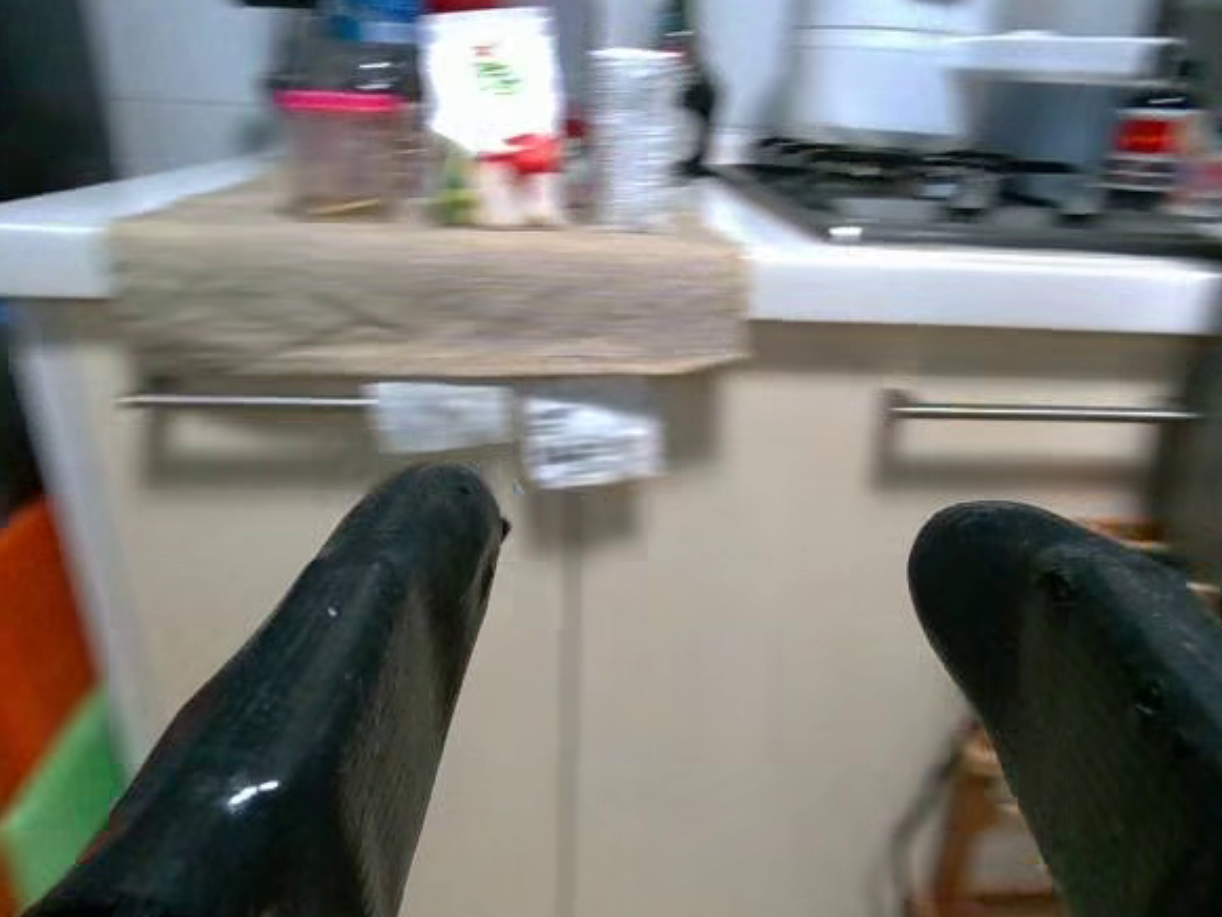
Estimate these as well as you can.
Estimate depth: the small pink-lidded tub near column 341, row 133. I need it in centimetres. ~43.8 centimetres
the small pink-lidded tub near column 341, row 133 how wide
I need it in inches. ~2.1 inches
